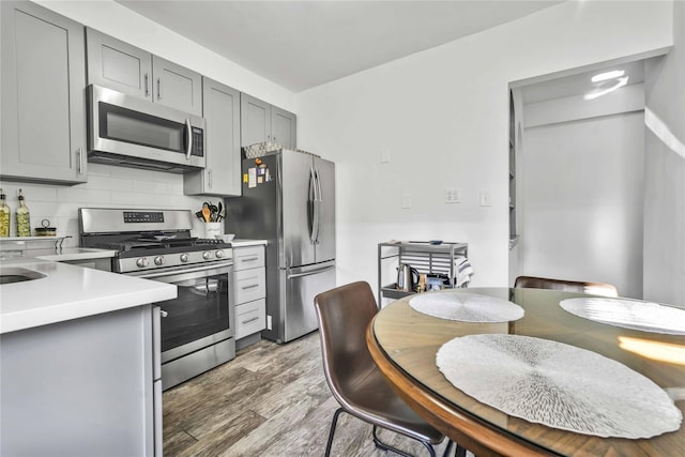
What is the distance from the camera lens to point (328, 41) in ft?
8.95

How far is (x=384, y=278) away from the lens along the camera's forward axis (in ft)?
10.2

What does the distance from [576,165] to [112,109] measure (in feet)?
16.2

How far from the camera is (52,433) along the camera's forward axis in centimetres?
74

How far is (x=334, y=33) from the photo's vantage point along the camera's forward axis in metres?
2.62

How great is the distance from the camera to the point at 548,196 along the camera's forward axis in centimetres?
411

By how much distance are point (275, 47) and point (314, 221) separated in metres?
1.65

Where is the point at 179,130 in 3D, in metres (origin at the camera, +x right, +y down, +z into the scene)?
(-1.33, -0.80, 2.48)

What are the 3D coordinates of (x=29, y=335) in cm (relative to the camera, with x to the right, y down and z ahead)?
(-73, 25, 71)

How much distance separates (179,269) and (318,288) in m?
1.38

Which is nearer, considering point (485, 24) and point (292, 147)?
point (485, 24)

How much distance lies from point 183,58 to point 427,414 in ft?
10.5

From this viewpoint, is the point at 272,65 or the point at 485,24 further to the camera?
the point at 272,65

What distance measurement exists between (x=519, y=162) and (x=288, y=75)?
3014 millimetres

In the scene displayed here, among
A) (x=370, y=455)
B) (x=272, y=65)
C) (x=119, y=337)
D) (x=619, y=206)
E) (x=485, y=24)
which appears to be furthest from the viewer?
(x=619, y=206)

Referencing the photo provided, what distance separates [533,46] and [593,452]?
2.84 metres

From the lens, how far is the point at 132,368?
2.90ft

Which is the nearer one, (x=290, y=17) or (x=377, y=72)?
(x=290, y=17)

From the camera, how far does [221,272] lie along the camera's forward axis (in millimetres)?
2387

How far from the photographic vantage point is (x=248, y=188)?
2.98 meters

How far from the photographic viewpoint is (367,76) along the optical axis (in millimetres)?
3221

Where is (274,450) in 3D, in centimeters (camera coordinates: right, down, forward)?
(-33, 107, 146)

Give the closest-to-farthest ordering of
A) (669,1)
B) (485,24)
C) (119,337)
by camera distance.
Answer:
(119,337) < (669,1) < (485,24)
